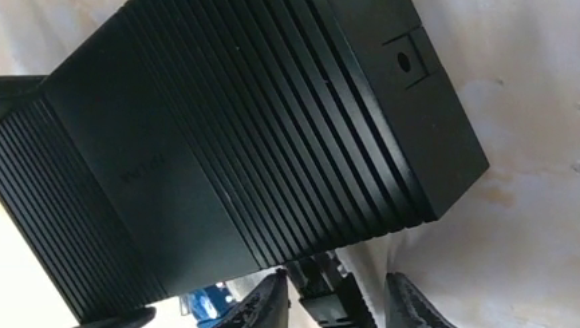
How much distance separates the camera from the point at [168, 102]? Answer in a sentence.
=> The depth is 13.1 cm.
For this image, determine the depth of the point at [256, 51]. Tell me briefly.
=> Around 11.2 cm.
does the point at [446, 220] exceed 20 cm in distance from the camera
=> no
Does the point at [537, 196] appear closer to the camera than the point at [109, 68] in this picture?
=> yes
